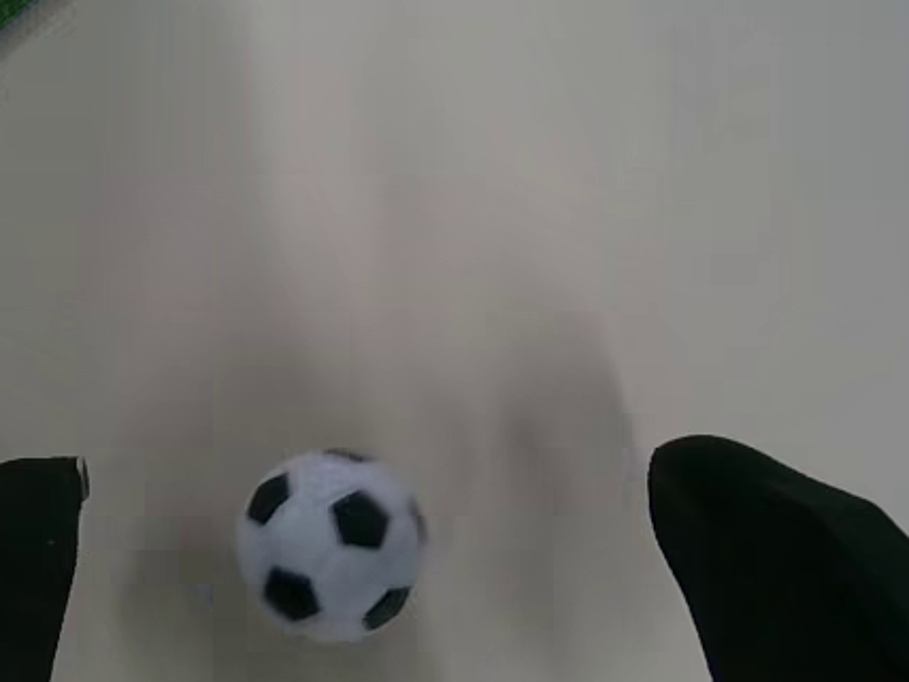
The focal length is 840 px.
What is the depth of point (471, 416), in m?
0.12
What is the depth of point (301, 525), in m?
0.10
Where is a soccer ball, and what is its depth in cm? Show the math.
Position in the image: (328, 546)
Edges: (332, 450), (332, 640)
Apparent size = 640 − 450 = 190 px
True size ≈ 2.3 cm
Distance = focal length × true size ÷ apparent size = 840 × 2.3 ÷ 190 = 10.2 cm
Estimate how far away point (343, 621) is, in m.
0.10
